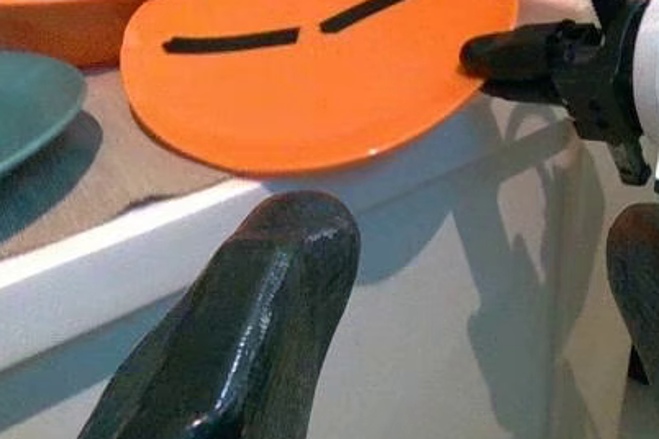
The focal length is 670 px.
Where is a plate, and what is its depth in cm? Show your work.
Position in the image: (328, 87)
Opposite edges: (132, 102), (515, 7)
Size in the image = sqrt((515 - 132)^2 + (102 - 7)^2) = 395 px
Actual size: about 20.2 cm
Distance from the camera = focal length * actual size / size in the image = 670 * 20.2 / 395 = 34.3 cm
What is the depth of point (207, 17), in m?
0.411
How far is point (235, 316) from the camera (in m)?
0.068
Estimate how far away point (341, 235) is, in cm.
9.6
